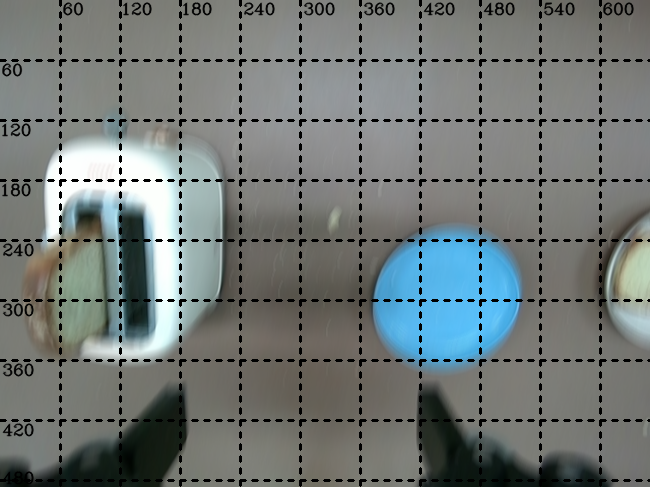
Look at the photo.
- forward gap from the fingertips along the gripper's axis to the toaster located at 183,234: 22.8 cm
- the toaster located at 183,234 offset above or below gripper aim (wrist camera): Up 5.5 cm
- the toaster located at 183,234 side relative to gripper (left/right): Left
